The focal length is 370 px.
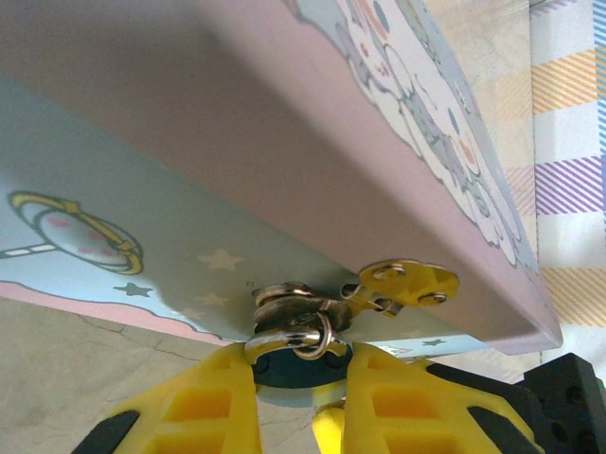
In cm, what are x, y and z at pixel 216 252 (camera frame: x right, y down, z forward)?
(-1.4, 0.4, 6.5)

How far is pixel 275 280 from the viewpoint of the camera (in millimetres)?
73

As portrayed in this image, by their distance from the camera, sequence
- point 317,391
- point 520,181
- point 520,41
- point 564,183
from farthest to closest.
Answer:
point 564,183 > point 520,41 > point 520,181 > point 317,391

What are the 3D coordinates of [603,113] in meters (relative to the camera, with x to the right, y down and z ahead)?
(0.479, -0.179, 0.576)

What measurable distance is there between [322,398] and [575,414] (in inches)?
4.02

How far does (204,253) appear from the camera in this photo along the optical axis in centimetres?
6.6

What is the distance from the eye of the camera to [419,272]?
0.202 ft

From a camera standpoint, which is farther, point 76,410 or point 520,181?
point 520,181

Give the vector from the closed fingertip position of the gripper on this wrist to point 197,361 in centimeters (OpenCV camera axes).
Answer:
(-4.0, 1.8, 5.3)

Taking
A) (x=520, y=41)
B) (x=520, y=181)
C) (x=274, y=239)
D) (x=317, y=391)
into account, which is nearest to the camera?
(x=274, y=239)

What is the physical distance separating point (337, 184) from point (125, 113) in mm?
25

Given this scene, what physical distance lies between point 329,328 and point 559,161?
0.696 m

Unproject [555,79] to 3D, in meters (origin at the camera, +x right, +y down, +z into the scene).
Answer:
(0.438, -0.252, 0.625)

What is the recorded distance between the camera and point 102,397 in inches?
4.77

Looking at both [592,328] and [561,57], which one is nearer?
[592,328]

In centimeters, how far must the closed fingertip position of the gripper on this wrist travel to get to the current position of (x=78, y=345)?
7.4

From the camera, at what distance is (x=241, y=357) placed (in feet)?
0.272

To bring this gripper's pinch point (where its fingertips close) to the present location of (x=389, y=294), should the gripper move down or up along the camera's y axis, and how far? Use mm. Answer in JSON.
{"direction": "up", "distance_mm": 23}

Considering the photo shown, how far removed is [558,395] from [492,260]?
0.104 metres

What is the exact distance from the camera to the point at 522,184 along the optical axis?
512 millimetres

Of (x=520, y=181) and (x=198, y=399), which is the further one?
(x=520, y=181)

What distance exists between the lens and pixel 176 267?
70mm

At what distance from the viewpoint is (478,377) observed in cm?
12.8

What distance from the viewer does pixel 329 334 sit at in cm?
7.8

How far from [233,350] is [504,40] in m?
0.561

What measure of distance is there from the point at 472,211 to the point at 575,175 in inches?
26.32

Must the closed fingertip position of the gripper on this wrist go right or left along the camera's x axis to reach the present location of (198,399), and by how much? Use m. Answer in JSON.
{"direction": "left", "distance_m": 0.020}
